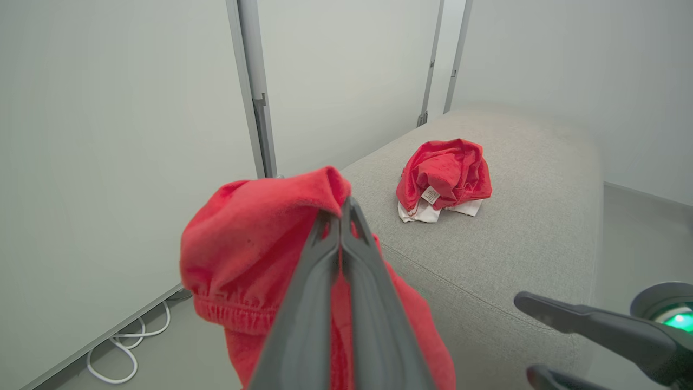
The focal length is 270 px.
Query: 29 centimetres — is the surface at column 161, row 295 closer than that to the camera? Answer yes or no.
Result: no
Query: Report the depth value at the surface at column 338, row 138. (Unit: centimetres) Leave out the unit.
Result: 101.9
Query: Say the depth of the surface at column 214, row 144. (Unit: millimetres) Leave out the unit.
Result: 641
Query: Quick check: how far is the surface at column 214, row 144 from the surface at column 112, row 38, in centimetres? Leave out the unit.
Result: 27.2
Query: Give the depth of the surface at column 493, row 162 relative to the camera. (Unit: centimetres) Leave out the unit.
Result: 64.6
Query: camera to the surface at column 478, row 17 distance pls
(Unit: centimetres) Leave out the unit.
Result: 117.2
